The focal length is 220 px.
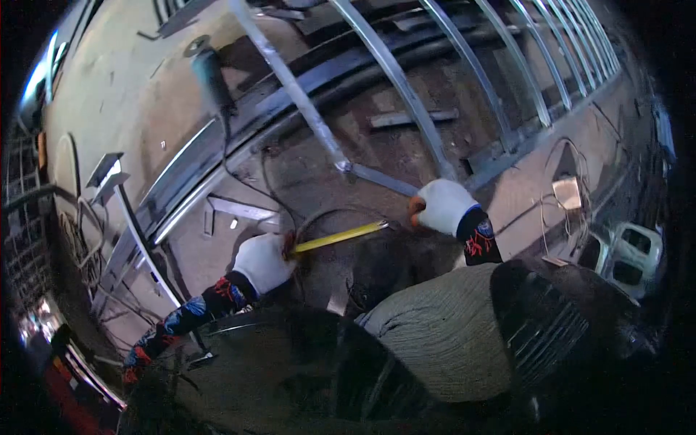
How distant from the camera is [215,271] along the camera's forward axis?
0.55 meters

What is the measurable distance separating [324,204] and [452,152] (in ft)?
1.11

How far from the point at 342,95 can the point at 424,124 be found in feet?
0.62

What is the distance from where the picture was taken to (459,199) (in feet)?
1.02

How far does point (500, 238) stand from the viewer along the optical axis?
56.6 cm

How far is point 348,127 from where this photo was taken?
0.46 m

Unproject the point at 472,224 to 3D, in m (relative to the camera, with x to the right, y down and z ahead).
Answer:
(0.210, 0.009, 0.316)

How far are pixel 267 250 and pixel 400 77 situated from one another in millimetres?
404

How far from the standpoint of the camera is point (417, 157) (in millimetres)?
481

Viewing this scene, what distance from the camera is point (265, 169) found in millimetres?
476

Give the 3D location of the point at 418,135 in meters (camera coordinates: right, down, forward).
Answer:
(0.176, -0.194, 0.468)

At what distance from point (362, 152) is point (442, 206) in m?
0.22

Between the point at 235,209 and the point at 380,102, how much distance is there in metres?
0.42

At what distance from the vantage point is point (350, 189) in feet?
1.63

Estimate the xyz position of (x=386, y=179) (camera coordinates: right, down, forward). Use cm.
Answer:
(9.8, -9.0, 49.0)

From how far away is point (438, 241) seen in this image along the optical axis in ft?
1.79

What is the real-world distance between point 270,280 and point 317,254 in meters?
0.18

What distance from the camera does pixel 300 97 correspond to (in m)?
0.36
